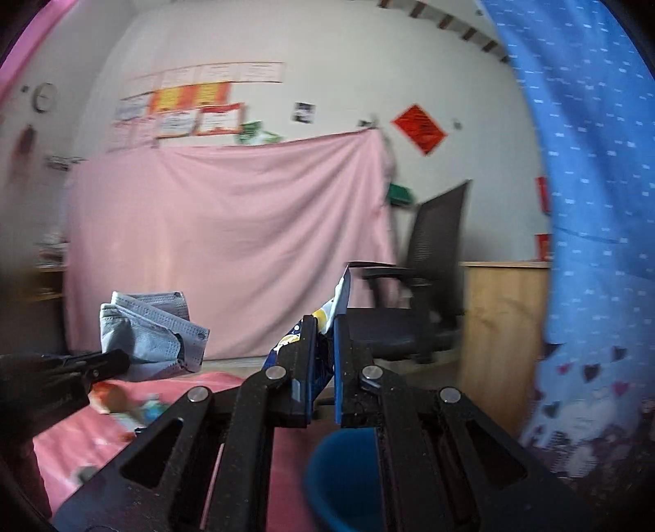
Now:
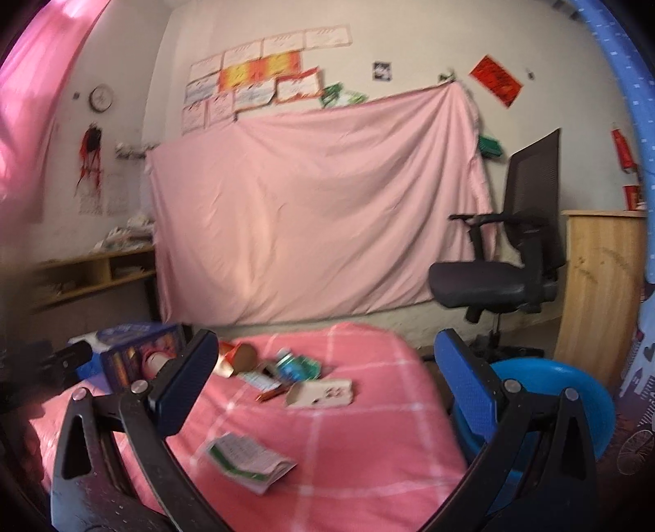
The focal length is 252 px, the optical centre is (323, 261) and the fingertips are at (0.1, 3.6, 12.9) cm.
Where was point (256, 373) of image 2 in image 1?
[126, 415]
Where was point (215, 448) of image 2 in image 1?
[81, 474]
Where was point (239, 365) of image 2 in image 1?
[112, 405]
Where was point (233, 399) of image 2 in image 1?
[104, 435]
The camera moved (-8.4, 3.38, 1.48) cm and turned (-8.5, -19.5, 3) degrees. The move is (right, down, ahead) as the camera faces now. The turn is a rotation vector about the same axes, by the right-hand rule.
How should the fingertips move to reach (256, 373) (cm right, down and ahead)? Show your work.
In image 1: (126, 415)
Lens distortion: too large to triangulate
Depth by eye: about 32.9 cm
Right of the camera: about -9.7 cm
Down from the camera: about 16.3 cm
From the fingertips = (right, down, depth) - fingertips = (-9.7, 16.3, 32.9) - (0.1, 3.6, 12.9) = (-9.8, 12.7, 20.0) cm
If I closed now, would that point be between the fingertips? no
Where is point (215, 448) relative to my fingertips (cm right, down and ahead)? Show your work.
In image 1: (81, 474)
Lens distortion: too large to triangulate
Depth by eye: about 14.9 cm
Right of the camera: about -8.9 cm
Down from the camera: about 15.3 cm
From the fingertips = (right, down, depth) - fingertips = (-8.9, 15.3, 14.9) - (0.1, 3.6, 12.9) = (-9.0, 11.7, 2.0) cm
If I closed now, would that point be between the fingertips? no
